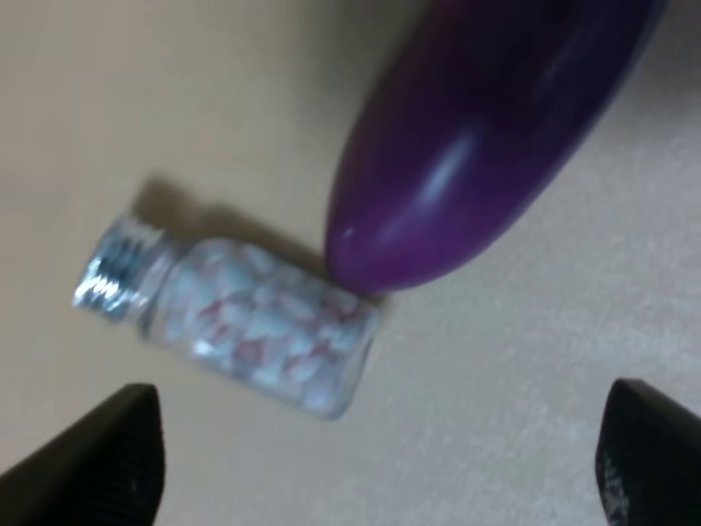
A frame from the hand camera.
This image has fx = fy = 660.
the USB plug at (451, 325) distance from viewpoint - Not in frame
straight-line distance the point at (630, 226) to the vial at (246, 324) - 4.7 in
